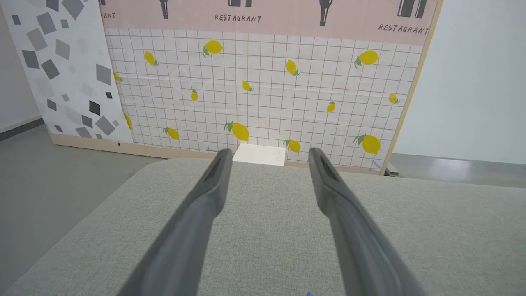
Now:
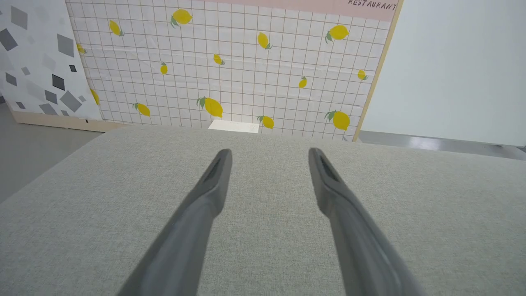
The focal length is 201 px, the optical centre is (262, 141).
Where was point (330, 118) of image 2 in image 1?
[359, 142]
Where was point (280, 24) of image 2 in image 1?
[308, 52]
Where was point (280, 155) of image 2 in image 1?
hidden
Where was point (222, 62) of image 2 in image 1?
[251, 89]
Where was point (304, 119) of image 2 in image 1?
[332, 142]
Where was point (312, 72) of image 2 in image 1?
[341, 96]
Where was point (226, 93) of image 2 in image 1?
[253, 118]
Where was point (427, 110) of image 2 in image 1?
[462, 131]
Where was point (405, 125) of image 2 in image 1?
[438, 147]
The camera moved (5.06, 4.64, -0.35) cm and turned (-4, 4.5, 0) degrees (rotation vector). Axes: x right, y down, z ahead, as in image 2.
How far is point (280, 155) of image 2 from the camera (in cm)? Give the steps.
Same point in image 1: hidden, so can't triangulate
Estimated depth: about 35.5 cm
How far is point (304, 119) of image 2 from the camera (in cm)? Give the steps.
Same point in image 1: (332, 142)
Lens distortion: small
Without the rotation = (332, 142) rotated by (4, -4.5, 0) degrees = (315, 128)
Parallax in x = 315 - 304 = 11 px
Pixels from centre = 315 - 262 = 53 px
Depth = (focal length * move right - pixels from centre * move ahead) / parallax = (201 * 5.06 - 53 * (-0.35)) / 11 = (1017.06 - (-18.55)) / 11 = 1035.61 / 11 = 94.1 cm
